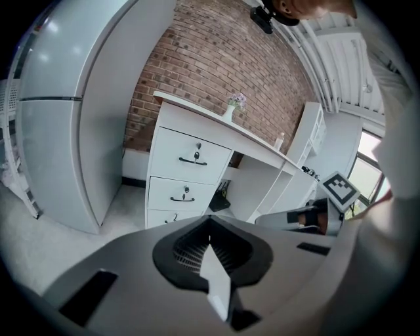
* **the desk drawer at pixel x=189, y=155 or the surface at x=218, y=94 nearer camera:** The desk drawer at pixel x=189, y=155.
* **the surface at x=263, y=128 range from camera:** 1.077 m.
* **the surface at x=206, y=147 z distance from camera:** 0.372 m.
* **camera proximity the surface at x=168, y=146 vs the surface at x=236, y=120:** The surface at x=168, y=146.
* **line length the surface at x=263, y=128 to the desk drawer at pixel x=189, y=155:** 1.113 m.
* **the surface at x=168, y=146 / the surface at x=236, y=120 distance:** 0.837 m.
